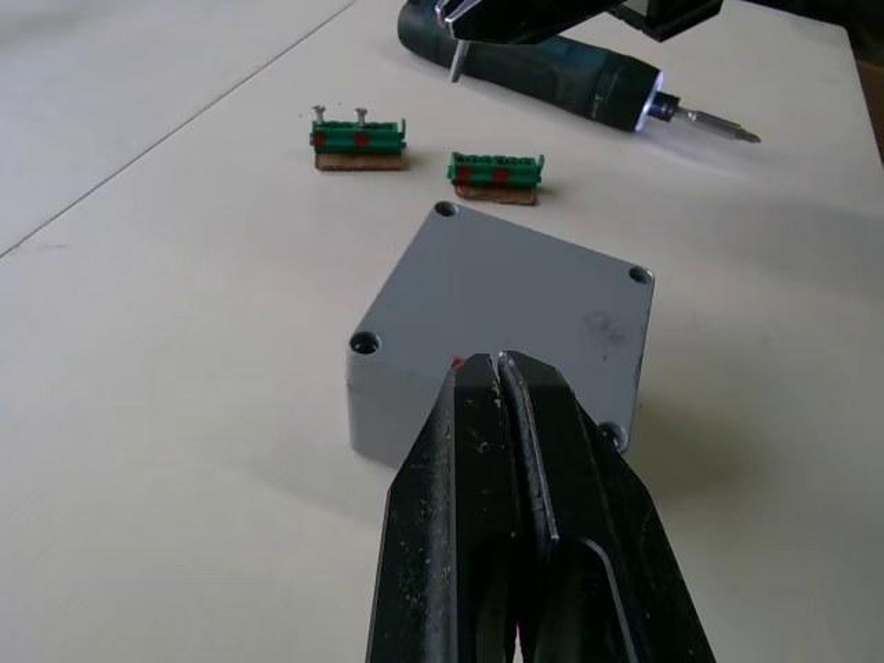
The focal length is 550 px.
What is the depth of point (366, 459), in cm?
18.0
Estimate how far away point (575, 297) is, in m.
0.161
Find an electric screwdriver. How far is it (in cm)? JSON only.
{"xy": [553, 71], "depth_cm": 30.9}
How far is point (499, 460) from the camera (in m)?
0.065
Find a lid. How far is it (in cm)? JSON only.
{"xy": [532, 296], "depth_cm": 16.0}
